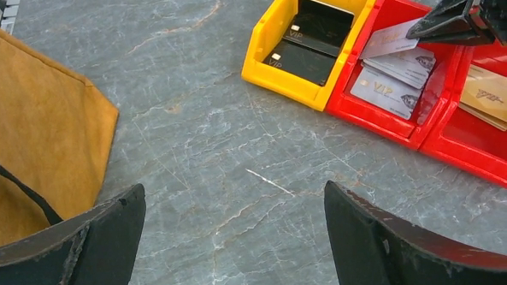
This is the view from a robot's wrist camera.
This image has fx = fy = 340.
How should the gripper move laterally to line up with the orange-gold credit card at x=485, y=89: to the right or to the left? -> right
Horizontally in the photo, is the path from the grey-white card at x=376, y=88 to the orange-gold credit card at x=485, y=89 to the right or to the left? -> right
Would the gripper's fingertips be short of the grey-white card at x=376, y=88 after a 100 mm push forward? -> Yes.
